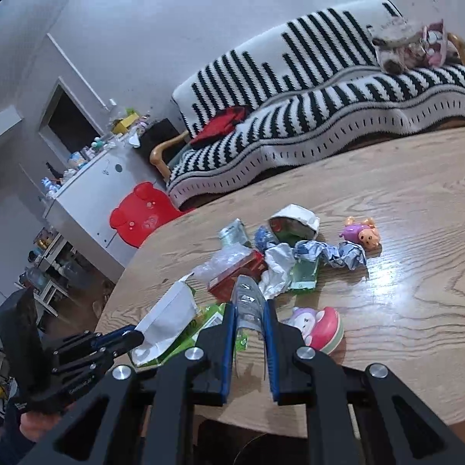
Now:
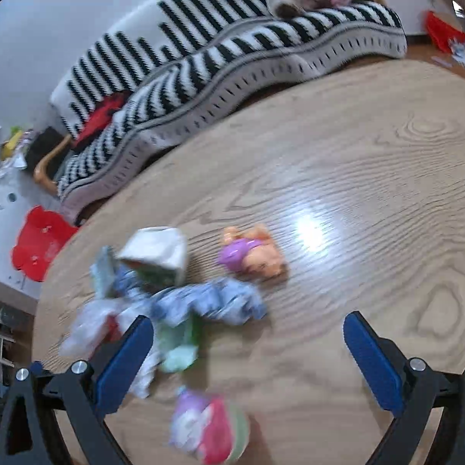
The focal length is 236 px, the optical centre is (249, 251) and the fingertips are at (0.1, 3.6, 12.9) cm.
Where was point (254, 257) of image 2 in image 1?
[366, 232]
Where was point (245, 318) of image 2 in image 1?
[354, 266]
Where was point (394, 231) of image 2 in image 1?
[447, 235]
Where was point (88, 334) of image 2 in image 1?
[227, 263]
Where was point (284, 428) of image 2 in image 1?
[364, 341]
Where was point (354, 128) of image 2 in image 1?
[434, 174]
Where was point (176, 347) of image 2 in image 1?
[300, 281]
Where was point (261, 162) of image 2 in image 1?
[371, 187]
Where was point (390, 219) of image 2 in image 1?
[445, 228]
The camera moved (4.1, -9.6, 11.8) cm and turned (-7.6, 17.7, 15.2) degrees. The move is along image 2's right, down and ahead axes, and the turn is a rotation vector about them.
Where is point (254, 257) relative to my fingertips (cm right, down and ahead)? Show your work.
In image 1: (366, 232)
Lens distortion: too large to triangulate
Depth ≈ 18.9 cm
Right of the camera = (x - centre x) × depth / focal length = (254 - 249) × 18.9 / 236 = 0.4 cm
Down from the camera = (y - centre y) × depth / focal length = (257 - 251) × 18.9 / 236 = 0.5 cm
Offset = (right, down, depth) - fingertips = (0.4, 0.5, 18.9) - (0.1, 3.6, 12.9) = (0.3, -3.1, 6.0) cm
Between the fingers? no
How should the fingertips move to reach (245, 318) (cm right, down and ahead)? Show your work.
In image 1: (354, 266)
Lens distortion: small
With the camera's turn undone = (354, 266) rotated by (7.6, -17.7, -15.2) degrees = (272, 218)
Disparity in y = 218 - 318 = -100 px
Pixels from centre = 218 - 251 = -33 px
Depth = (focal length × move down - pixels from centre × move ahead) / disparity = (236 × (-9.6) - (-33) × 11.8) / (-100) = (-2265.6 - (-389.4)) / (-100) = -1876.2 / (-100) = 18.8 cm
Right of the camera ≈ -0.3 cm
Down from the camera ≈ 5.5 cm
Offset = (right, down, depth) - fingertips = (-0.3, 5.5, 18.8) - (0.1, 3.6, 12.9) = (-0.4, 1.9, 5.9) cm
Between the fingers? no
